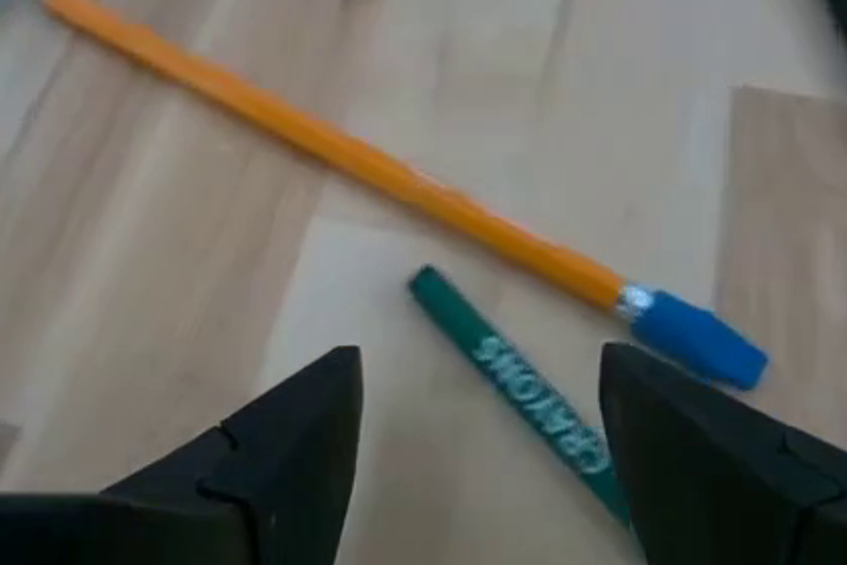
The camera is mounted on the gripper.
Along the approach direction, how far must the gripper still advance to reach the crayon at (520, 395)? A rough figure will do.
0.01 metres.
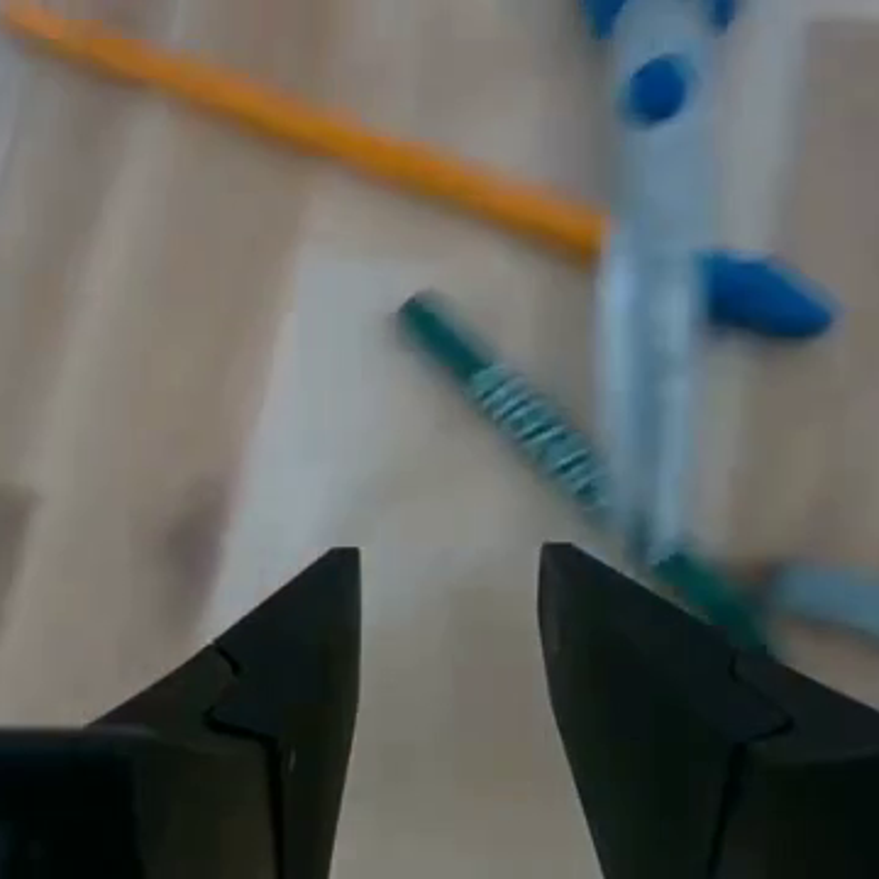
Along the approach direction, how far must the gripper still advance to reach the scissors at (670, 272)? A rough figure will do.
0.04 metres.
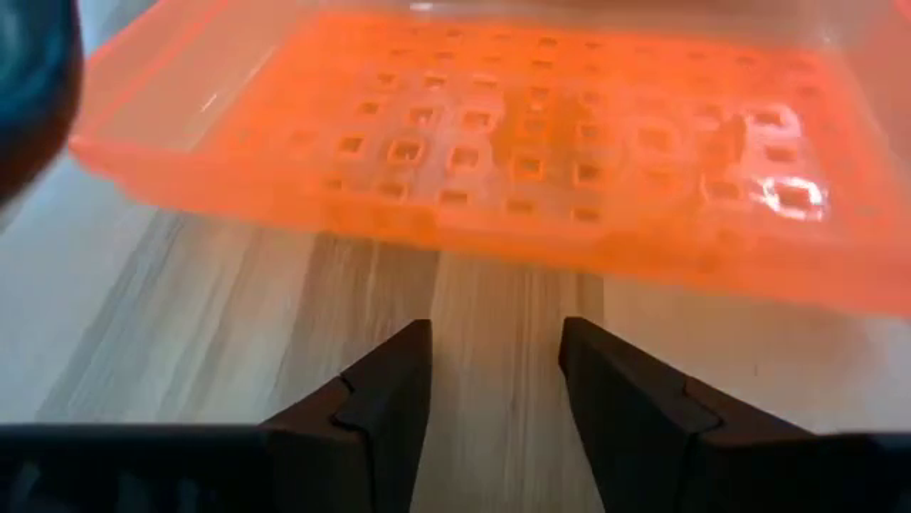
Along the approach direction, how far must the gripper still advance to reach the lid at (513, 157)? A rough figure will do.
0.05 metres.
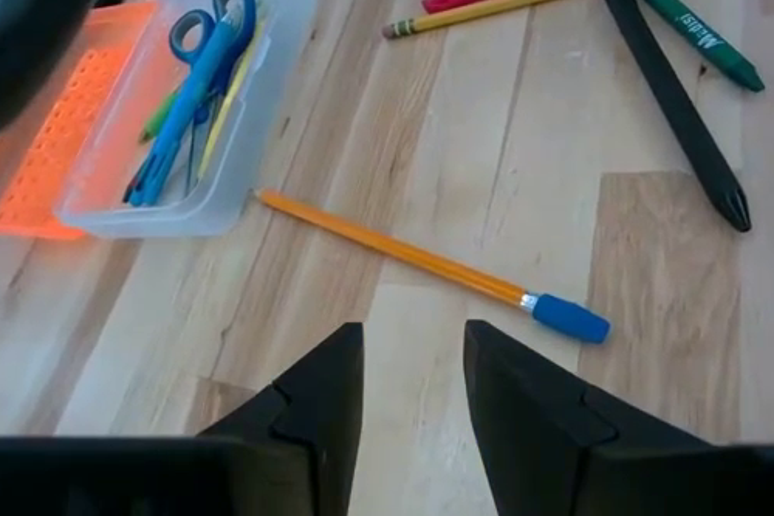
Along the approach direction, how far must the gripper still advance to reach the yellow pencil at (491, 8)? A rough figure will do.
0.20 metres.
